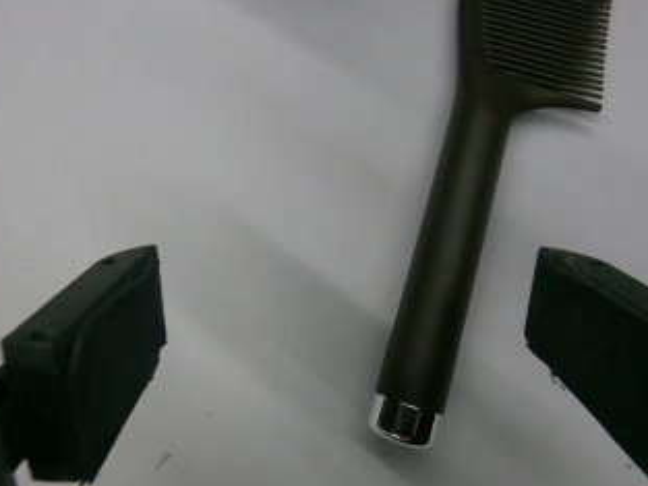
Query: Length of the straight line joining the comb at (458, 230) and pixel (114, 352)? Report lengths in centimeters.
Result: Approximately 10.0 centimeters.
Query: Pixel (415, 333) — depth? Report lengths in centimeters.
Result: Approximately 13.0 centimeters.
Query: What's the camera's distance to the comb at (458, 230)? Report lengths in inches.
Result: Approximately 5.3 inches.
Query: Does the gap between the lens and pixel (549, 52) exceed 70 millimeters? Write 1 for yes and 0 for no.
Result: 1
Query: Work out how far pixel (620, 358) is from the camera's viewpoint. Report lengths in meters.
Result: Approximately 0.073 meters.
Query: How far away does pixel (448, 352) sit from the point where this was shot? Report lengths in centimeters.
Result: Approximately 13.0 centimeters.
